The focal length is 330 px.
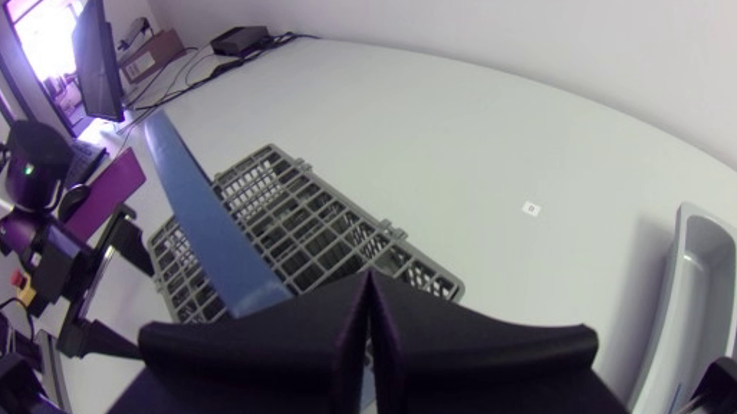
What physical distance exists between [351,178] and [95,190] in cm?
66.2

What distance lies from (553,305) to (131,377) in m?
0.464

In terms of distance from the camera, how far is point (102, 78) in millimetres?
608

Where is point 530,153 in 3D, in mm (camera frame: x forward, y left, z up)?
(369, -203, 66)

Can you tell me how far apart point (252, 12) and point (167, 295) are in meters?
1.059

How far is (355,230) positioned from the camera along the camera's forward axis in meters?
0.199

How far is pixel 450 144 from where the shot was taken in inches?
16.15

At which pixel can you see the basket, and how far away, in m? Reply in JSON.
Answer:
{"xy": [315, 230], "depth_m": 0.206}

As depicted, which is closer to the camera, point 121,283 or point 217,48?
point 121,283

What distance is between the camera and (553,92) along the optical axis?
0.439 m

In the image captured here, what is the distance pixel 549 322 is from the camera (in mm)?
240

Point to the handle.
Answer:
(207, 209)

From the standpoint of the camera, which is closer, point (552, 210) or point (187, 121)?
point (552, 210)

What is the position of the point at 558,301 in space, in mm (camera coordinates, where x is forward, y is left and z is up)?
(250, -169, -86)

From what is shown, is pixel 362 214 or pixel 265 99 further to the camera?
pixel 265 99

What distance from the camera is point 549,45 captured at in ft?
1.358

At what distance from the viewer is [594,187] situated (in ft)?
1.027

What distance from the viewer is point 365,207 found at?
1.218 feet

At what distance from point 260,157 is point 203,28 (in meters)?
1.504
